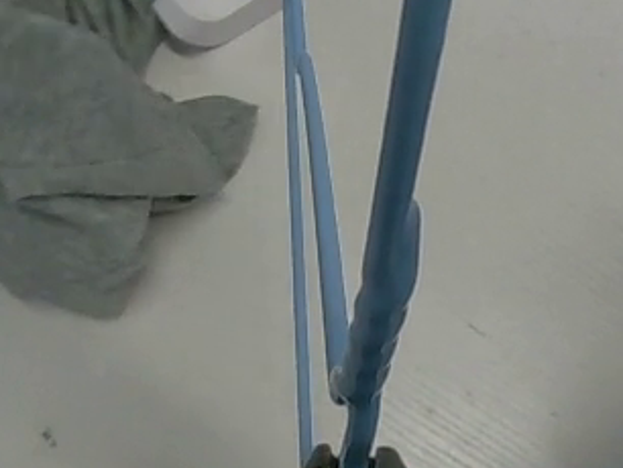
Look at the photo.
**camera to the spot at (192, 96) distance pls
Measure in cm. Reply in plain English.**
41.8 cm from the camera.

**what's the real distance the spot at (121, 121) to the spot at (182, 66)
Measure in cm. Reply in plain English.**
Around 6.8 cm, point to point.

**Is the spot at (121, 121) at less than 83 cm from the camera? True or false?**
true

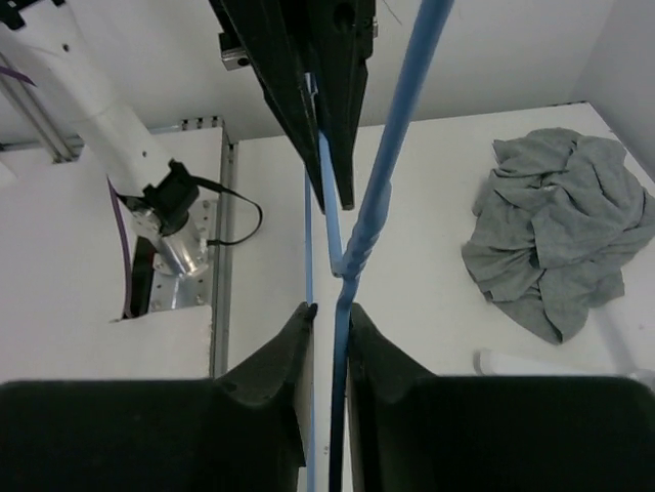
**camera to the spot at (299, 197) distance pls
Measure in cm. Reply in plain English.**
67.4 cm from the camera.

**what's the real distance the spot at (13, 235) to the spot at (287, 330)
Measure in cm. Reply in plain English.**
Around 74.3 cm, point to point.

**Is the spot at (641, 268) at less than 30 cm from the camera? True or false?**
false

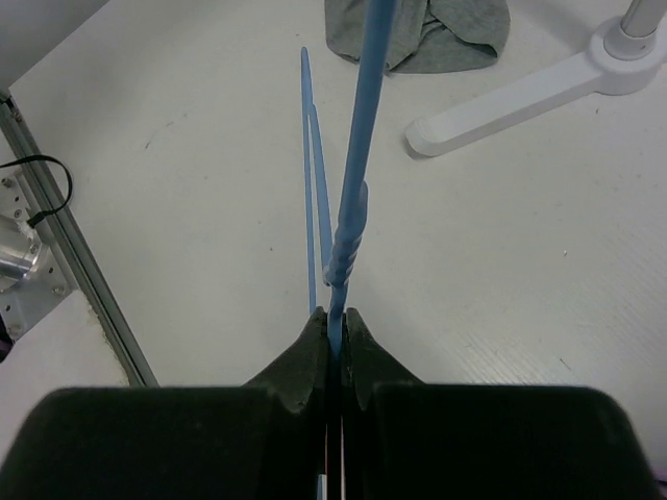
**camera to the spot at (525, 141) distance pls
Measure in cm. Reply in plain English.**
34.5 cm from the camera.

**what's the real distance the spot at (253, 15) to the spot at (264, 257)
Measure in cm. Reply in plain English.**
Around 30.2 cm, point to point.

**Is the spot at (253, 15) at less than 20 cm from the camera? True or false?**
false

